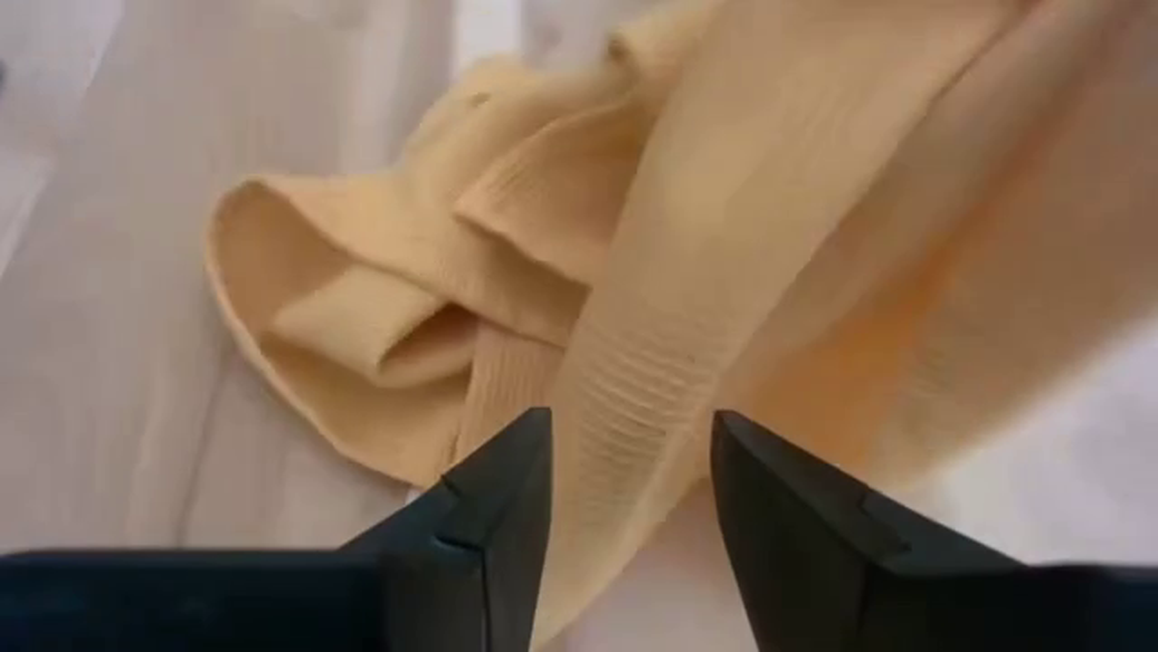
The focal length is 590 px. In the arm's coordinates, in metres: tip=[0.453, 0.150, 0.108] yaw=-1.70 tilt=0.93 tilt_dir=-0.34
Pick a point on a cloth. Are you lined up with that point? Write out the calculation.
Cloth: at (757, 220)
Going straight down, the gripper lands at: (589, 480)
Offset right in the image ≈ 0.020 m
Offset up in the image ≈ 0.040 m
Image right, in the arm's axes = (cos(yaw), sin(yaw)) = (cos(-1.70), sin(-1.70)) = (-0.129, -0.992)
Image up, in the arm's axes = (-sin(yaw), cos(yaw)) = (0.992, -0.129)
Move = offset right × image right + offset up × image up = 0.020 × (-0.129, -0.992) + 0.040 × (0.992, -0.129) = (0.037, -0.025) m
New position = tip + move = (0.453, 0.150) + (0.037, -0.025) = (0.490, 0.125) m
Distance to move = √(0.037² + (-0.025)²) = 0.045 m
Lined up (within 0.02 m)? 0.045 ≥ 0.02, so no
